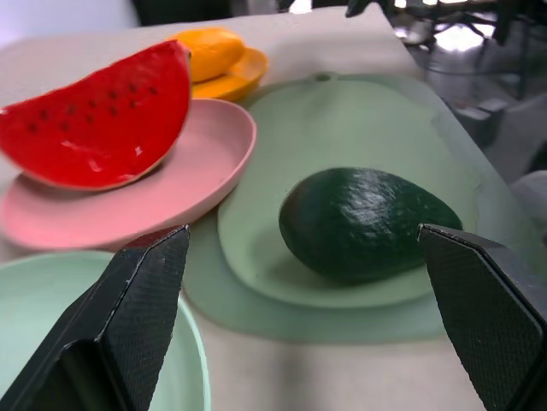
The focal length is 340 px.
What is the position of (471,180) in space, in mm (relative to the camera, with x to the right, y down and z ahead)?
(128, -17, 217)

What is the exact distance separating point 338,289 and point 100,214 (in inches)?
6.83

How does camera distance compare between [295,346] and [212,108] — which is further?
[212,108]

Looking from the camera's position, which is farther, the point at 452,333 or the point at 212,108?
the point at 212,108

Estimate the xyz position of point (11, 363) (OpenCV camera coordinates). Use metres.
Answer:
(-0.127, 0.076, 0.160)

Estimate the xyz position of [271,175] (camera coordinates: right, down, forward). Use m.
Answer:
(-0.002, -0.022, 0.246)

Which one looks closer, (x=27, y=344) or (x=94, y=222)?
(x=27, y=344)

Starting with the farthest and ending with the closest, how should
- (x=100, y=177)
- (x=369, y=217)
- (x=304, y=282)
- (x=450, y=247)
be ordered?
(x=100, y=177) → (x=304, y=282) → (x=369, y=217) → (x=450, y=247)

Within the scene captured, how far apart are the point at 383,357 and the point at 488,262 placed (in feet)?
0.314

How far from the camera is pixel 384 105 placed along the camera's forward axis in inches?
12.09

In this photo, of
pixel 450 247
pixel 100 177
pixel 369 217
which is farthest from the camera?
pixel 100 177

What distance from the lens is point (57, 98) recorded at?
23.7 cm

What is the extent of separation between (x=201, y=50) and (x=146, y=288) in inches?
14.23

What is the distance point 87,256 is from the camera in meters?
0.179

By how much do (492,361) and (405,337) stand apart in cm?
8.9

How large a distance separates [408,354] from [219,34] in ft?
1.208

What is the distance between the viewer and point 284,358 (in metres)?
0.153

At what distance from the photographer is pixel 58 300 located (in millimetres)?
181

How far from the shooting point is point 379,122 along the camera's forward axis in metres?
0.287

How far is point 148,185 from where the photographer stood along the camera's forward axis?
0.258 metres

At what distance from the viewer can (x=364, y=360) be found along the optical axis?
0.147 m

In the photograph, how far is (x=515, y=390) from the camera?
6.1 cm

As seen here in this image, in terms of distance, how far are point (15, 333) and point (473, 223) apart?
0.253 meters
